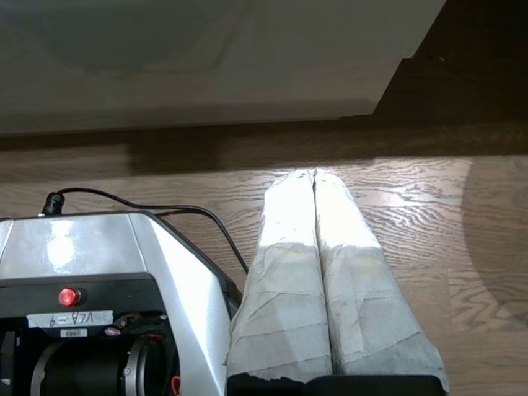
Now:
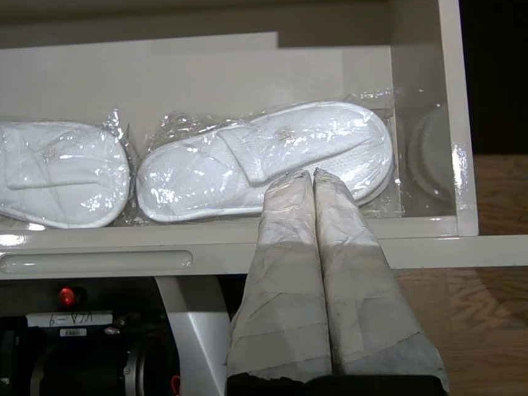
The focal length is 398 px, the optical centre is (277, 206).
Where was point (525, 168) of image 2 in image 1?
[526, 169]
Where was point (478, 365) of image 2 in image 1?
[480, 366]
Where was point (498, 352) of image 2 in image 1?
[499, 354]
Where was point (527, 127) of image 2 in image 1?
[527, 128]
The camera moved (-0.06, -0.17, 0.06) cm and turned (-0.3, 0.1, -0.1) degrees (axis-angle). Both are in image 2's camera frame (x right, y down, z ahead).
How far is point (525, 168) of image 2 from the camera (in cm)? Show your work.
Match in image 1: (526, 169)
Lens distortion: small
With the camera's turn undone = (526, 169) rotated by (0.3, -0.1, 0.1) degrees = (525, 167)
Disparity in y = 167 − 168 = -1 px, too small to triangulate
Estimated depth ≈ 84.4 cm
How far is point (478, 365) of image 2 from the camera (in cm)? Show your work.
Match in image 1: (480, 366)
Lens distortion: small
With the camera's turn undone = (480, 366) rotated by (0.3, -0.1, 0.1) degrees = (478, 364)
Disparity in y = 364 − 365 = -1 px, too small to triangulate
Estimated depth ≈ 80.7 cm
